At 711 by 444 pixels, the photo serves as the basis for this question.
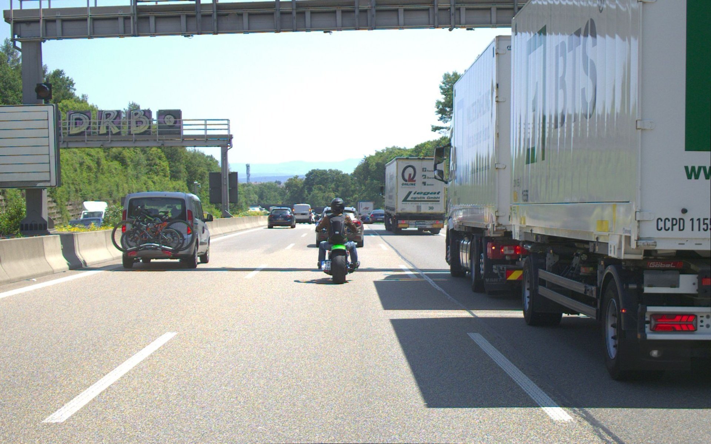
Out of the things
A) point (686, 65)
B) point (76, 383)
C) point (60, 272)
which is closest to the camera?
point (686, 65)

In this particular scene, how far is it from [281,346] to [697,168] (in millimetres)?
5956

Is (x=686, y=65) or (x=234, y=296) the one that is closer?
(x=686, y=65)

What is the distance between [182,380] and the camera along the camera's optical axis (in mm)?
10955

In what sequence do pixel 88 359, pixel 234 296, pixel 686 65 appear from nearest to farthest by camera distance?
pixel 686 65, pixel 88 359, pixel 234 296

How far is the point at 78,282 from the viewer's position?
25.0 m

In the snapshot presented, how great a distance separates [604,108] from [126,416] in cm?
511

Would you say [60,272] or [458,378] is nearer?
[458,378]

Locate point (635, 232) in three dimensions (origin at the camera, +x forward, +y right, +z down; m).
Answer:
(10.03, 2.23, 0.11)

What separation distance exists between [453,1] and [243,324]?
16163 millimetres

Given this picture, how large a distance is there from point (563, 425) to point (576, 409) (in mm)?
758

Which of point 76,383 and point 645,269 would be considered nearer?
point 645,269

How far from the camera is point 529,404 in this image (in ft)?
32.0

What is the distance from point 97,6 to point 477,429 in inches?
926

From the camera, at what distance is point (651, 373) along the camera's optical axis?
9700 mm

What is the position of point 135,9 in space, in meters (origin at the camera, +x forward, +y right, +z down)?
(30.50, -5.22, -4.98)

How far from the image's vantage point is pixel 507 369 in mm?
11824

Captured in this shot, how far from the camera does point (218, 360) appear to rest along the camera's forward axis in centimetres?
1247

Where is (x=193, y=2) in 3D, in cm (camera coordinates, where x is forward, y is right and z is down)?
(3023, -380, -510)

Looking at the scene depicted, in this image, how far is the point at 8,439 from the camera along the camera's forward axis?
822 cm

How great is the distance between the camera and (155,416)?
9.19m

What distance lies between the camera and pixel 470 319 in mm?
17223

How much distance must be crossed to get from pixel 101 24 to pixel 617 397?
22.8 metres
